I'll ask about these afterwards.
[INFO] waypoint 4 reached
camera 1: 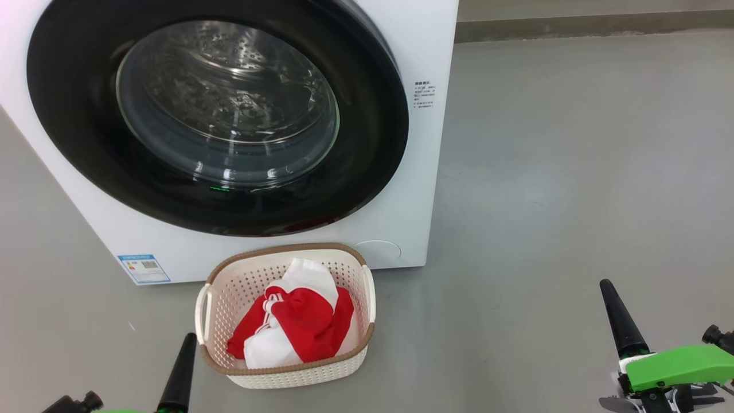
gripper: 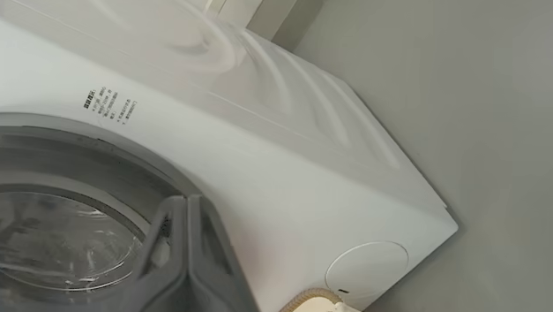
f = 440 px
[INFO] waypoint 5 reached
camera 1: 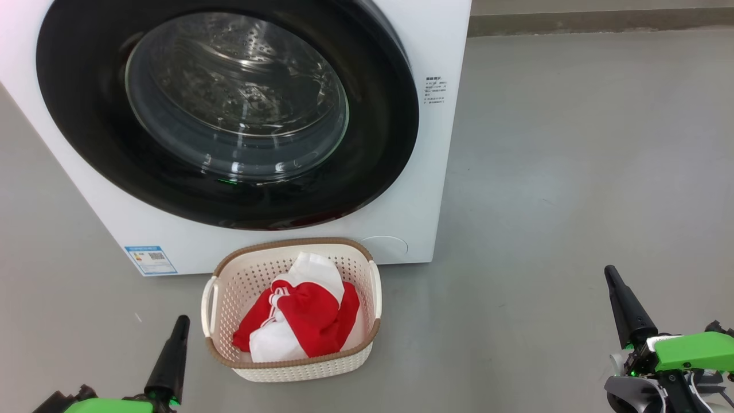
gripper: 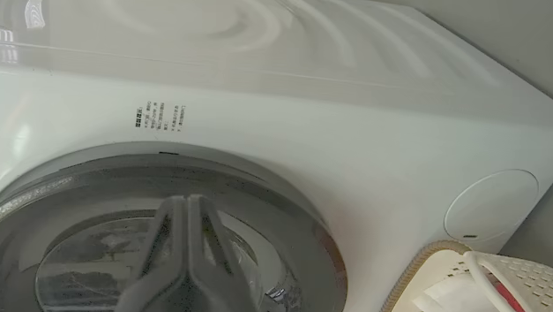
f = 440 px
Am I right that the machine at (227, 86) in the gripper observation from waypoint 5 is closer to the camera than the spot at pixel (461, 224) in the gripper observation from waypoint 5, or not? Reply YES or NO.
YES
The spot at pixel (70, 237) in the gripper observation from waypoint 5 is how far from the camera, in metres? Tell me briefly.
0.450 metres.
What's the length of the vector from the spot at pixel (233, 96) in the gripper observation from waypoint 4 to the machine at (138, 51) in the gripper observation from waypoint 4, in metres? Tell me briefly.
approx 0.120 metres
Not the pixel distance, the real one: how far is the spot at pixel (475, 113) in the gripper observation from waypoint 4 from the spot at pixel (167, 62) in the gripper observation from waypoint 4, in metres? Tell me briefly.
Estimated: 0.457 metres.
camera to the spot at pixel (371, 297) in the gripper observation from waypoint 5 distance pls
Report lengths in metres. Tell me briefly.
Somewhere near 0.621 metres.
